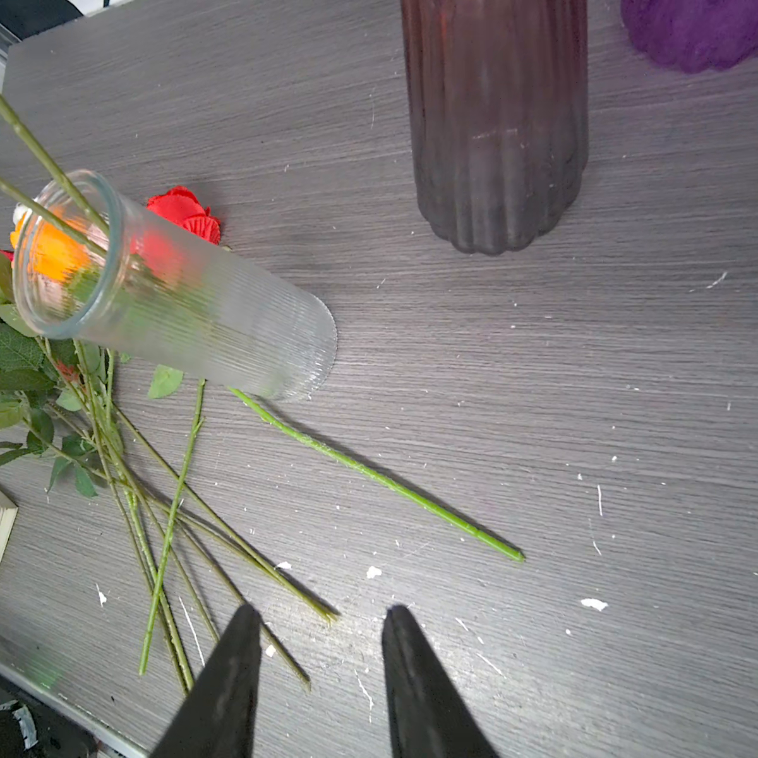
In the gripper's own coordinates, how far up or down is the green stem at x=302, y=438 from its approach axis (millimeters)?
down 96 mm

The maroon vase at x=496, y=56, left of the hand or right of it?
right

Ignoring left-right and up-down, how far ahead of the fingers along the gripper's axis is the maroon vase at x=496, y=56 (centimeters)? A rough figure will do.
~13 cm

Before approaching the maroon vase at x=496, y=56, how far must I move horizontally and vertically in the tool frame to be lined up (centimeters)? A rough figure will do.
right 7 cm and up 12 cm

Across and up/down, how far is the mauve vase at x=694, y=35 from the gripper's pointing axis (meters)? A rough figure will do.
right 0.21 m and up 0.14 m

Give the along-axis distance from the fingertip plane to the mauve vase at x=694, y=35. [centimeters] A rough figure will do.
~23 cm

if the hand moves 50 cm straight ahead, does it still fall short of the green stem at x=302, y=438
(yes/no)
no

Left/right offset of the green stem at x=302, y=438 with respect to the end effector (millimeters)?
left 14 mm

